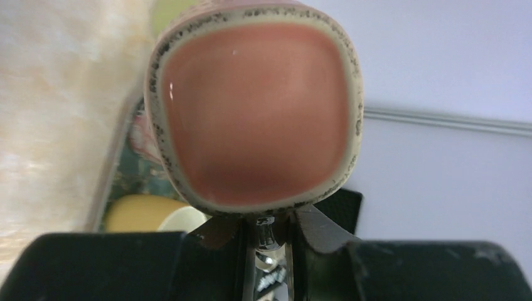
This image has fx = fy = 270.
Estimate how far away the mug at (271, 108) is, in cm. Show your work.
Physical size: about 6.2 cm
Edges: (146, 108), (362, 108)
Size in the image = 362 - 146 = 216 px
Depth = focal length * physical size / size in the image = 270 * 6.2 / 216 = 7.8 cm
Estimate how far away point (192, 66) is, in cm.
7.0
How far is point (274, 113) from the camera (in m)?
0.076
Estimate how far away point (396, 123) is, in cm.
94.6
